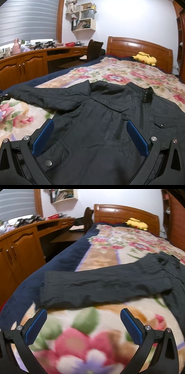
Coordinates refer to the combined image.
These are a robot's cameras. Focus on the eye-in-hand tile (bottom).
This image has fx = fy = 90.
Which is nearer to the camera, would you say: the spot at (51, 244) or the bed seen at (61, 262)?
bed seen at (61, 262)
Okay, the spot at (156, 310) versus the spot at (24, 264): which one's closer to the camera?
spot at (156, 310)
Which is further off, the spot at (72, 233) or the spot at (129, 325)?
spot at (72, 233)
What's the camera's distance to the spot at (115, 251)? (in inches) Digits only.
17.2
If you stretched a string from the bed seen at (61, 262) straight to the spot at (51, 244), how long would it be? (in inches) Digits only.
36.7
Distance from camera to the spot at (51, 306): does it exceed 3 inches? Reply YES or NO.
YES
